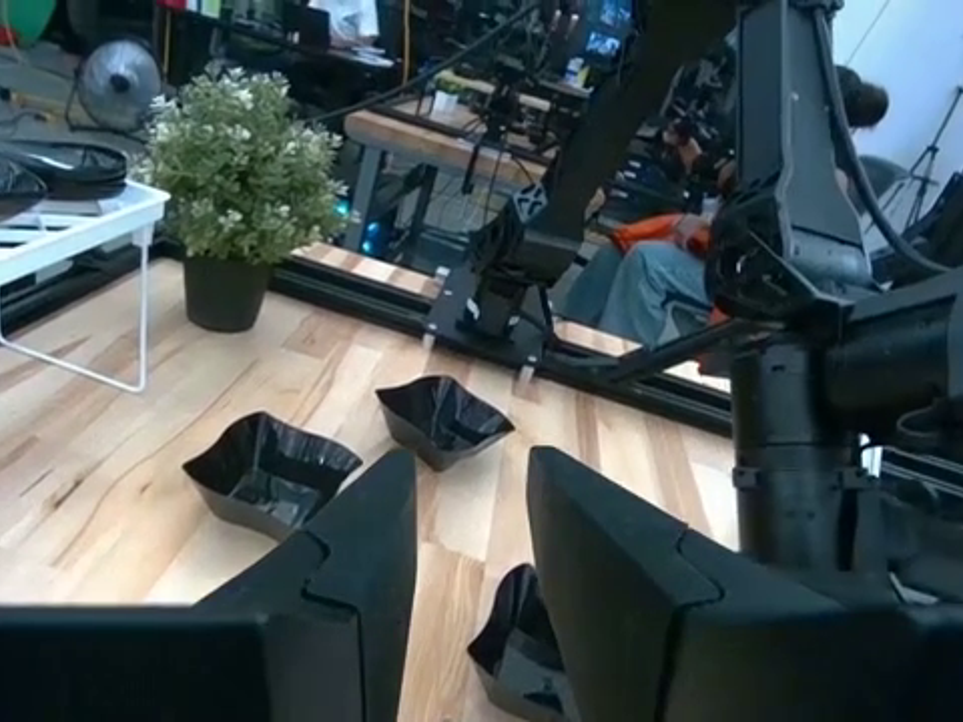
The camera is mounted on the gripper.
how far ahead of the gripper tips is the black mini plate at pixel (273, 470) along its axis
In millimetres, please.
That'd be 292 millimetres.
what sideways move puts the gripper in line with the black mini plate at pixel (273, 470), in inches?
4.3 inches to the left or so.
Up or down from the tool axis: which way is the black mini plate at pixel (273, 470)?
It's down.
